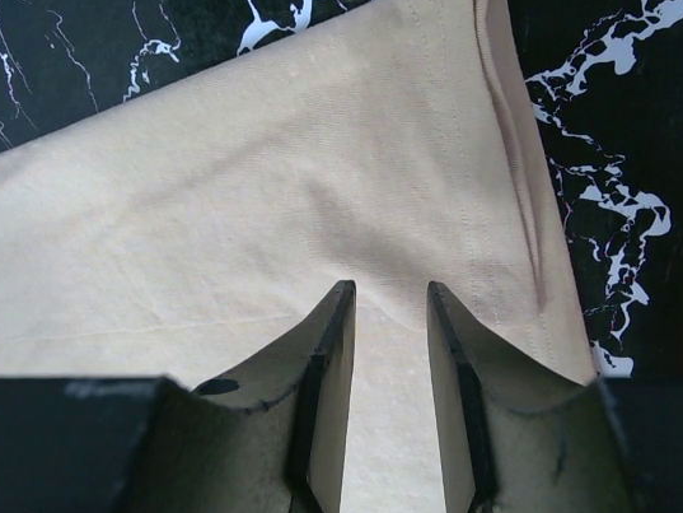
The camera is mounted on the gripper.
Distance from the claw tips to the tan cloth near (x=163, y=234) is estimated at 0.136 m.
